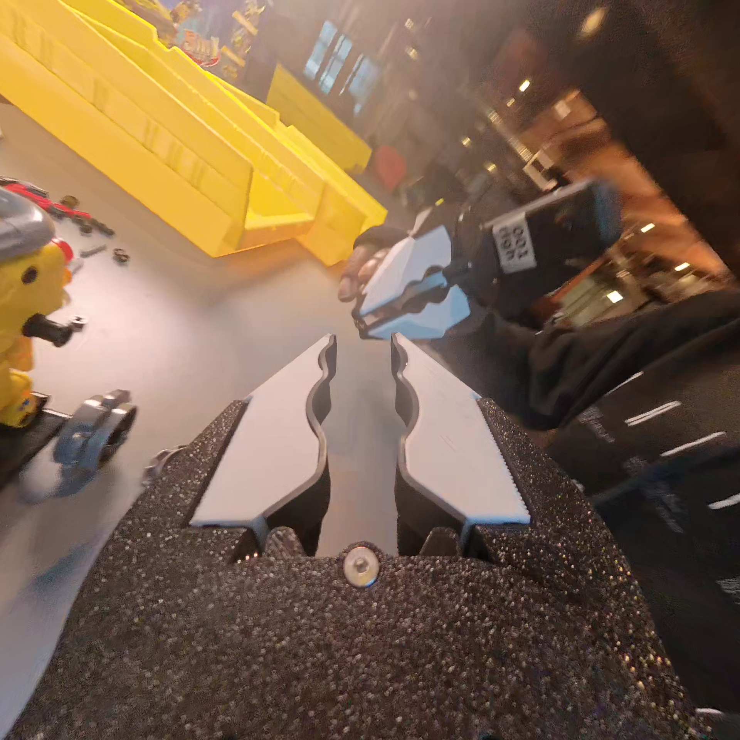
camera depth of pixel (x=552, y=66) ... 351.4 centimetres
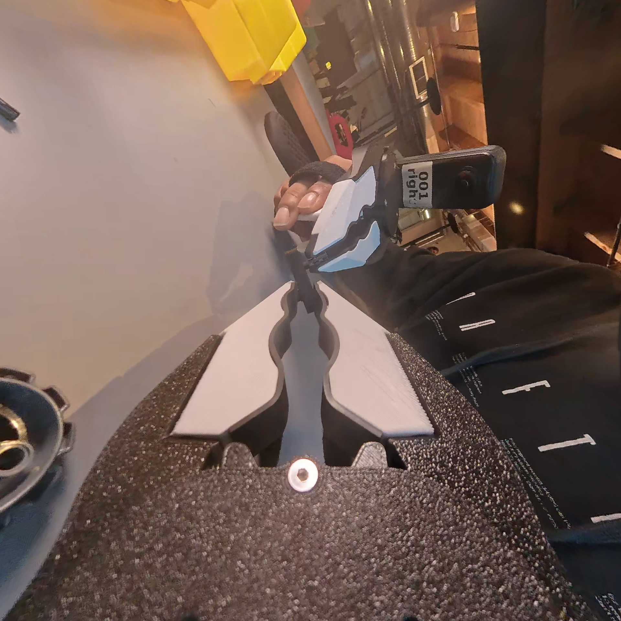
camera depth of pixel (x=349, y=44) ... 389.4 centimetres
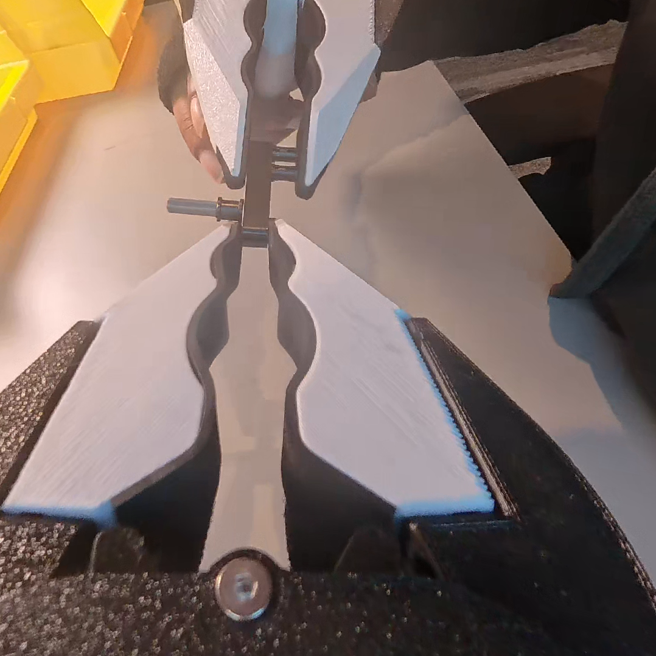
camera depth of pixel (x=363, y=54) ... 16.6 centimetres
